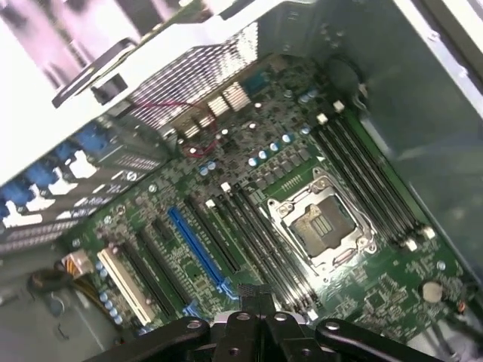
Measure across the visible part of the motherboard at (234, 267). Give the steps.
Real span ≈ 30.8 cm
Edge pixels: (137, 332), (388, 166)
Span in the image = √((388 - 137)² + (332 - 166)²) = 301 px
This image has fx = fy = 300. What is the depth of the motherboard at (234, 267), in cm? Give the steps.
Depth = focal length × real span / span in the image = 300 × 30.8 / 301 = 30.7 cm
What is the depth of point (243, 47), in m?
0.23
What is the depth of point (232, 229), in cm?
30.4
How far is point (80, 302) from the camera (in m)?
0.29
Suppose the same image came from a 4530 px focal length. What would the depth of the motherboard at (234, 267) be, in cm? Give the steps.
Depth = focal length × real span / span in the image = 4530 × 30.8 / 301 = 463.5 cm
